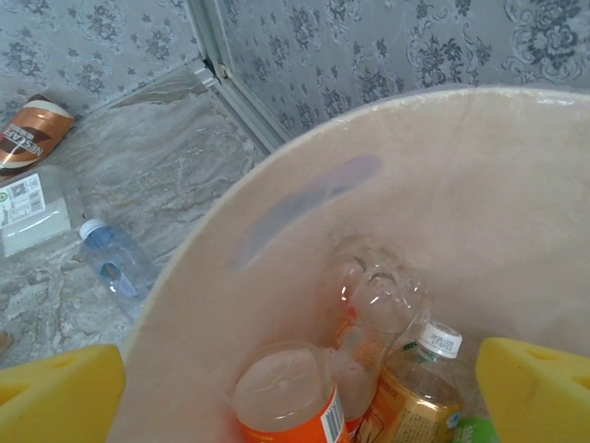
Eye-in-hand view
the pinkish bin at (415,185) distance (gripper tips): 13 cm.
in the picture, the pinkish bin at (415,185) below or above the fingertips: Above.
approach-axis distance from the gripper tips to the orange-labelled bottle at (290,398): 6 cm.
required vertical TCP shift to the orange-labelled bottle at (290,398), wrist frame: Down by 9 cm.
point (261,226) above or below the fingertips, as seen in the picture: Above.
